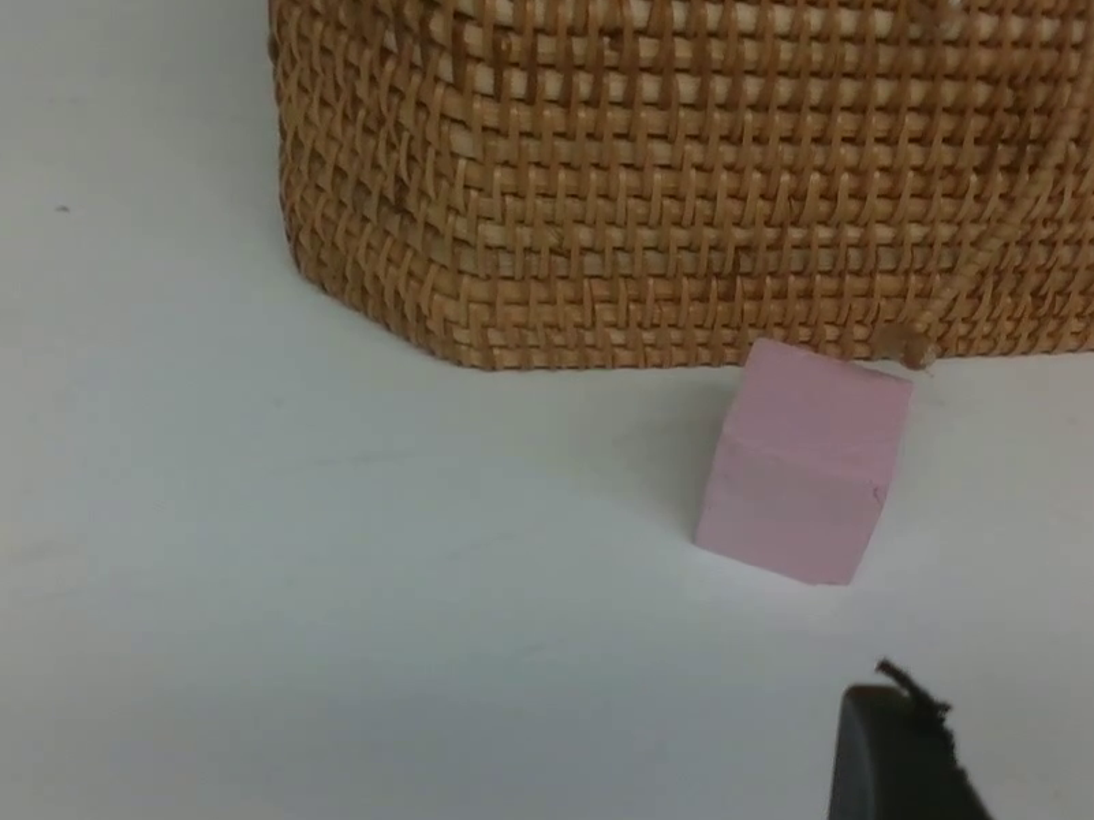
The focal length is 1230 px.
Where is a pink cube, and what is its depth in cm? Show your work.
Pixel: (803, 468)
Opposite edges: (771, 570), (835, 360)
Span in pixels = sqrt((835 - 771)^2 + (570 - 360)^2) = 220 px
Real span ≈ 4.7 cm
Depth = focal length * real span / span in pixels = 1230 * 4.7 / 220 = 26.3 cm
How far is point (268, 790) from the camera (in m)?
0.22
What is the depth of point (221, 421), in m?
0.28
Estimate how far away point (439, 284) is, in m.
0.28
